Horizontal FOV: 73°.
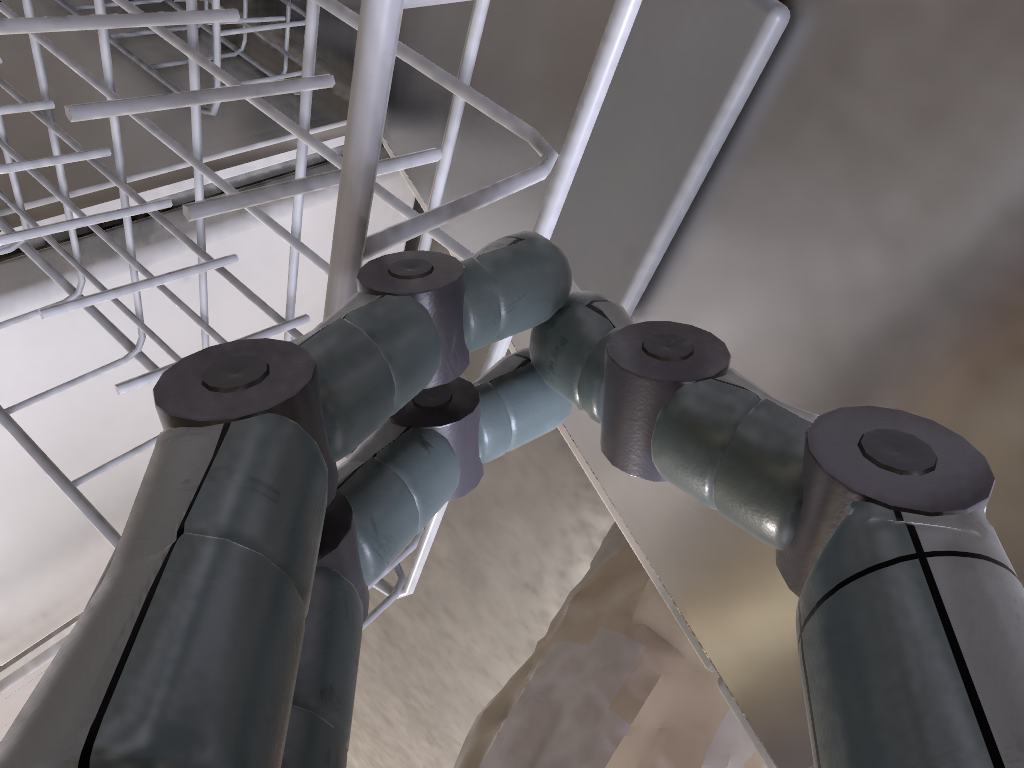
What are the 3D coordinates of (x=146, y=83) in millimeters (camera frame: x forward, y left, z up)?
(627, 330, 271)

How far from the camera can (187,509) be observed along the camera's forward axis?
60 mm

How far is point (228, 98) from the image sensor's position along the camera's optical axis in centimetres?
19.2

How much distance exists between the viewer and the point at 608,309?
4.63 inches

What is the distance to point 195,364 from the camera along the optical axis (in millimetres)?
80

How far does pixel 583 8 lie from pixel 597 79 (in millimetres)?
270

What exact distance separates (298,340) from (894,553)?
7.2 cm

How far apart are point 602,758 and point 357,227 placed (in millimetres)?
492

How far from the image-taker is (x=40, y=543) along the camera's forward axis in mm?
692

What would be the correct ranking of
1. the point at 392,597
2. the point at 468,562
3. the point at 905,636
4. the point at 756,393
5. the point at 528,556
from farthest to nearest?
the point at 468,562 → the point at 528,556 → the point at 392,597 → the point at 756,393 → the point at 905,636

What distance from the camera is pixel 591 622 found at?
0.595 m

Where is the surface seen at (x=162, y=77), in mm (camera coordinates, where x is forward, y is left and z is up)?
(620, 312, 273)

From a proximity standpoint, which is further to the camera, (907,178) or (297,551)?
(907,178)

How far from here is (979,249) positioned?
0.772 ft

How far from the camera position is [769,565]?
1.103ft

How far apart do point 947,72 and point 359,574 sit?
0.256m

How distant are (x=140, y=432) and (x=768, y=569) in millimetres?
625

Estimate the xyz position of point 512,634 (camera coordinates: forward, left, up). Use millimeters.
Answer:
(1256, -1, -452)

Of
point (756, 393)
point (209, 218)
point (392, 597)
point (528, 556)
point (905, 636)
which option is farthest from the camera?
point (528, 556)

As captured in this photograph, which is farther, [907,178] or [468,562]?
[468,562]

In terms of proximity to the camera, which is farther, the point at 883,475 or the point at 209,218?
the point at 209,218

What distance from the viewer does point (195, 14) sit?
216 mm

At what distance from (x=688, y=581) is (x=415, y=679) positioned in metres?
1.388
